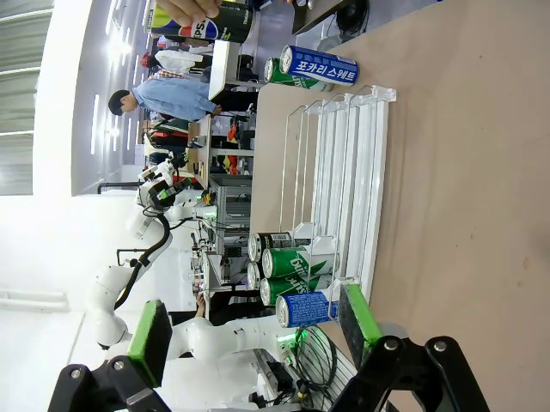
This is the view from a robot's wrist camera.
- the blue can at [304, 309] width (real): 2 in
